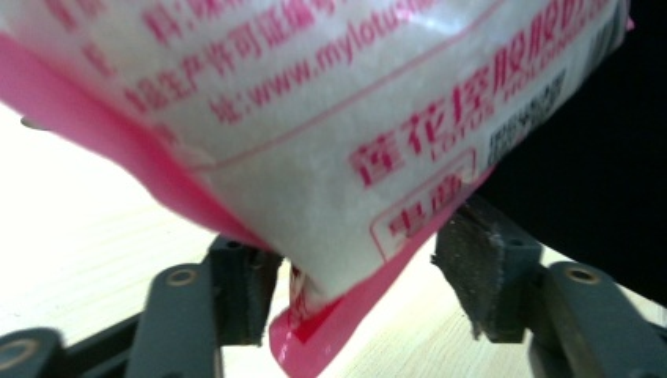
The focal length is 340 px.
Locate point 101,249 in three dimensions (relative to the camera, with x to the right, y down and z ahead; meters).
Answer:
(-0.130, 0.034, 0.190)

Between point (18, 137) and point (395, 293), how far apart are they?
30.2cm

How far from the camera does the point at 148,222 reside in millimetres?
213

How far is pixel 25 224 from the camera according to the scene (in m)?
0.19

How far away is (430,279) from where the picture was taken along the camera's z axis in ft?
0.73

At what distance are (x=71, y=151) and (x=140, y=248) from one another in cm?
12.6

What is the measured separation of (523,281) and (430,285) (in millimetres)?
155

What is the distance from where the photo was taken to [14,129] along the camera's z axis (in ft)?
0.87

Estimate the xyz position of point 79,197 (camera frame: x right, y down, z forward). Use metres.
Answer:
(-0.165, 0.005, 0.220)

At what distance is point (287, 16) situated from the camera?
0.05 m

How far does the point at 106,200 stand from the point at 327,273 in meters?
0.21

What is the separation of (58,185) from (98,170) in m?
0.03

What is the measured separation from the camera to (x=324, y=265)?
0.234ft

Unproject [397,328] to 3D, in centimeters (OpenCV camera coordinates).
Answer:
(3.4, 7.5, 18.4)

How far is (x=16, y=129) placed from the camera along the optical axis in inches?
10.51

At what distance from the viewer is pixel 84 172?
0.24 meters

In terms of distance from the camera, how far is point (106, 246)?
0.19 metres
